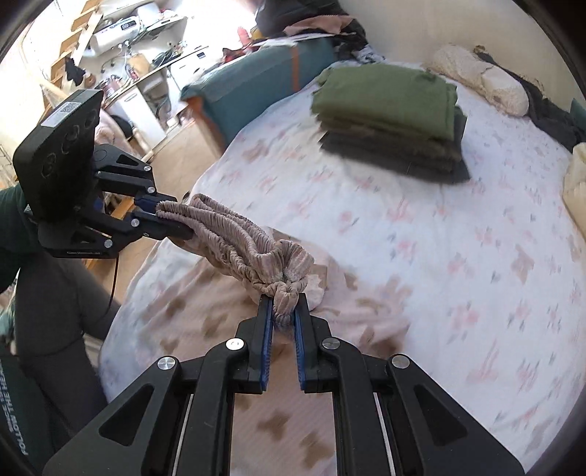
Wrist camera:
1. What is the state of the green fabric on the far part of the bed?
The green fabric is folded and stacked on top of darker fabric.
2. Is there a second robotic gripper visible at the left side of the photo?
Yes, there is.
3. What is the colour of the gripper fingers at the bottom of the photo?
Black.
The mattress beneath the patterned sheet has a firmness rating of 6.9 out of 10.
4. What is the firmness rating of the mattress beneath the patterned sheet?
The mattress has a firmness rating of 6.9 out of 10.
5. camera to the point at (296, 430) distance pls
The scene depth at the point at (296, 430) is 19.9 cm.
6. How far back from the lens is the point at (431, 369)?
Seen from the camera, the point at (431, 369) lies at a depth of 19.7 cm.
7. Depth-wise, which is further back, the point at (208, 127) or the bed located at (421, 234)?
As for the point at (208, 127) and the bed located at (421, 234), the farther away is the point at (208, 127).
